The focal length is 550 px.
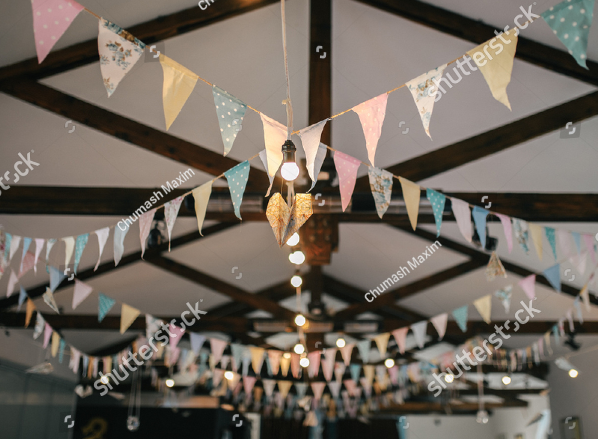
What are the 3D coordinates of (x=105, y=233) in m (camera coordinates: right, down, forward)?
(-1.22, 0.09, 3.52)

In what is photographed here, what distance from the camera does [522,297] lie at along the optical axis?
7.12 metres

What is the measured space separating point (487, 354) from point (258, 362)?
3609mm

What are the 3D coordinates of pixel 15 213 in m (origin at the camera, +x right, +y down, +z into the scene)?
(-1.90, -0.04, 3.77)

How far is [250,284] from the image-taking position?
874 cm

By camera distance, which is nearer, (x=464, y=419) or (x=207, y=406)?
(x=207, y=406)

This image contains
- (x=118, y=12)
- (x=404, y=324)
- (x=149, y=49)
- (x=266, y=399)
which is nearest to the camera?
(x=149, y=49)

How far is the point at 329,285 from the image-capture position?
919 cm

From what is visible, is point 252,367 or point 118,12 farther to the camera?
point 252,367

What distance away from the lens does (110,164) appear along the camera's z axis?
15.7 ft

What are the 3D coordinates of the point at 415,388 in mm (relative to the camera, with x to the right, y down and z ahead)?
(2470, 3568, 11585)

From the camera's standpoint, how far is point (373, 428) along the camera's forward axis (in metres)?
13.8

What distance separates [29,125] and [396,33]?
2818 mm

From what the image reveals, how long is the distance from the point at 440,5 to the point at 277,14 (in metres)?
1.15

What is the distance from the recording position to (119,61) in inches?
78.8

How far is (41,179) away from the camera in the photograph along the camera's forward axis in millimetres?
4736

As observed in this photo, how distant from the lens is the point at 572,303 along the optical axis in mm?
6806

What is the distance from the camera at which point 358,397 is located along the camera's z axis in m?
12.0

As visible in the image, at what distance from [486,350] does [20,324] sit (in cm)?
591

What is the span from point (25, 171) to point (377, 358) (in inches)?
330

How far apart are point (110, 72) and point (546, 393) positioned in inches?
388

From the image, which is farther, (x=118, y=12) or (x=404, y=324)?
(x=404, y=324)

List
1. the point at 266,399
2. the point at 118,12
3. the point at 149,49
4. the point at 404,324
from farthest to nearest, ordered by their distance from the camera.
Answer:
the point at 266,399
the point at 404,324
the point at 118,12
the point at 149,49
